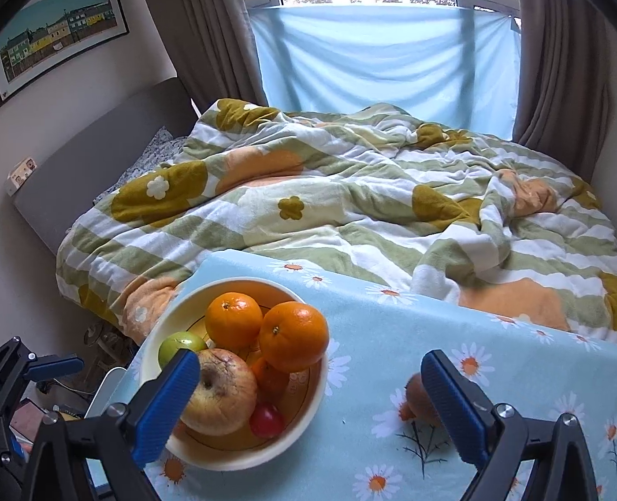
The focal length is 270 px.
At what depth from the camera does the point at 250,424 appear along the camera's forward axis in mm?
189

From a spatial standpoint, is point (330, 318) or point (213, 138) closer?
point (330, 318)

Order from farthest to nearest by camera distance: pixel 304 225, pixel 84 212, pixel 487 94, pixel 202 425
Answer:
1. pixel 487 94
2. pixel 84 212
3. pixel 304 225
4. pixel 202 425

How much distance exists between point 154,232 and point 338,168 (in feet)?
1.893

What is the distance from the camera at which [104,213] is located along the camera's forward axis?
67.5 cm

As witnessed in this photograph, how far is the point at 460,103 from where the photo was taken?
104.2 centimetres

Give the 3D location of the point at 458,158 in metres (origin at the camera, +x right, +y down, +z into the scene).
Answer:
(0.498, -0.319, 0.771)

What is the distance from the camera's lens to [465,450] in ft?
0.187

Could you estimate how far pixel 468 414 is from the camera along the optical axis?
62 millimetres

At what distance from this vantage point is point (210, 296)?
0.962 feet

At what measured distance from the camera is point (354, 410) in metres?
0.210

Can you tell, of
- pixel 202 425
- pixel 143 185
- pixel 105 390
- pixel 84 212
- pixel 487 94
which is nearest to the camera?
pixel 202 425

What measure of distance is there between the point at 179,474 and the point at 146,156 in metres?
1.235

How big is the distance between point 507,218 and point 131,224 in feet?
3.503

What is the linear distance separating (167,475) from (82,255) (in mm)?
781

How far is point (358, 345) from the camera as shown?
0.254 meters

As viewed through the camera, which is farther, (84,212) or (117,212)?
(84,212)

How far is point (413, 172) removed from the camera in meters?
0.769

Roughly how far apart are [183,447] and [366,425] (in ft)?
0.554

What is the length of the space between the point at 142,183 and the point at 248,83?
2.660 ft

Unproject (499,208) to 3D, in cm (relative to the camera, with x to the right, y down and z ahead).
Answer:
(45.7, -11.3, 52.6)

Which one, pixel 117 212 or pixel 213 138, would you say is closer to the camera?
pixel 117 212

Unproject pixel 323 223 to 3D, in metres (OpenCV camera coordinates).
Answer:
(0.037, -0.066, 0.657)
